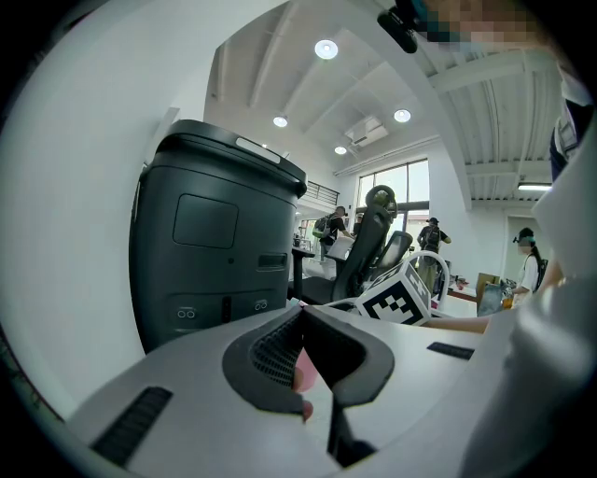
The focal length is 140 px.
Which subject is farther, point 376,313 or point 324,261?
point 324,261

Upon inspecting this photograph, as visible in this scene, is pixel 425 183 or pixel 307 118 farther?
pixel 307 118

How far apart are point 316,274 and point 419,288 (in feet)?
4.599

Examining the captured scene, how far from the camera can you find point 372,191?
678 millimetres

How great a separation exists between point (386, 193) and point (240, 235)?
0.767 metres

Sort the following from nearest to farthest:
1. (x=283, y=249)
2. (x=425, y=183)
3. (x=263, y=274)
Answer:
1. (x=263, y=274)
2. (x=283, y=249)
3. (x=425, y=183)

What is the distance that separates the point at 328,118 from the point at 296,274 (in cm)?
601.0

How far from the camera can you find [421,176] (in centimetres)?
384.4

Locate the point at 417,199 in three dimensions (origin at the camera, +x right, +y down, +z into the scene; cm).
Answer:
(410.5, -136.1, 399.3)

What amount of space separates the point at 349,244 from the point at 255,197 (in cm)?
122.7

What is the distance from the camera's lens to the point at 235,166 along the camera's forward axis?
345 millimetres

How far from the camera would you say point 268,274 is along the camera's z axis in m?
0.454

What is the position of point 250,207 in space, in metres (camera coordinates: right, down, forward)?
(-0.144, -0.088, 0.389)

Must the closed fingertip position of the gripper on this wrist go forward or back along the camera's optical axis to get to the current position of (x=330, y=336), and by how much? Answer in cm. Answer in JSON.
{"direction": "back", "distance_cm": 3.5}

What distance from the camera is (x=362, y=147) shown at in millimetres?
5365

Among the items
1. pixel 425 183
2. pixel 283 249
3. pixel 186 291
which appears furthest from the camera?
pixel 425 183

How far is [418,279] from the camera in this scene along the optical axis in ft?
0.514

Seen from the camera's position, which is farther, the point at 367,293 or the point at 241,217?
the point at 241,217

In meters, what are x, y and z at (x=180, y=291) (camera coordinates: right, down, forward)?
(-0.308, 0.138, 0.285)

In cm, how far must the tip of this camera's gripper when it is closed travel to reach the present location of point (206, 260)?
32.9

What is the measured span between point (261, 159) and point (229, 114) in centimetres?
628.0

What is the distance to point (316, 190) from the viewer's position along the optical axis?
653.5 cm

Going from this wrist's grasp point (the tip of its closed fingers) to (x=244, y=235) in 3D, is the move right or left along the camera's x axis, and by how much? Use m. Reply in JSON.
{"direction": "left", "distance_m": 0.165}

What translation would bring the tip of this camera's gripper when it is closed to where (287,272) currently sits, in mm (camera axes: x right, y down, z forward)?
(-56, 80, 430)

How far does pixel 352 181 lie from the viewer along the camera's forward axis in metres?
6.401

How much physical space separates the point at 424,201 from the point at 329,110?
14.760 ft

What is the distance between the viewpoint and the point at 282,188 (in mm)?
458
